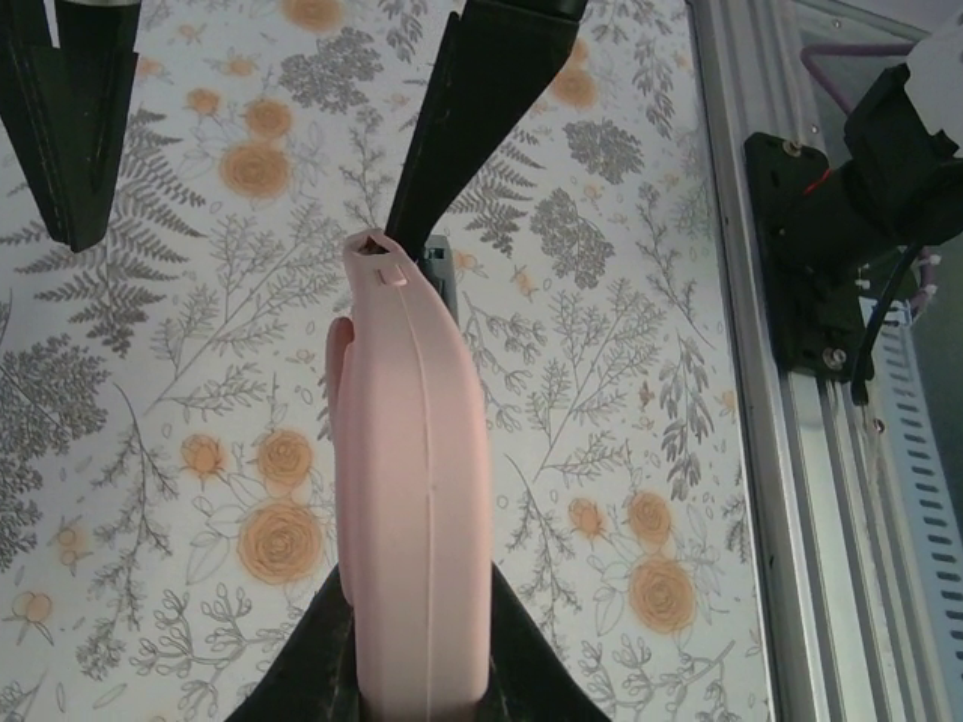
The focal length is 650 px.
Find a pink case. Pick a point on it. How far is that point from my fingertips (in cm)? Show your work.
Where the fingertips would meet: at (413, 594), depth ≈ 9.5 cm
Pink case: at (405, 391), depth ≈ 6.2 cm
Forward = object depth − fingertip depth = 6.2 − 9.5 = -3.3 cm
Right of the fingertips ≈ -0.1 cm
Down from the fingertips ≈ -3.1 cm
Straight-line distance = √(forward² + right² + down²) = √((-3.3)² + (-0.1)² + (-3.1)²) = 4.5 cm
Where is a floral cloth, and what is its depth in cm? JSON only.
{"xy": [50, 537], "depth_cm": 28.4}
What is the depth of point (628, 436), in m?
0.38
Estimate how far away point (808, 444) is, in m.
0.41
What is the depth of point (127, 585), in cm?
28.4
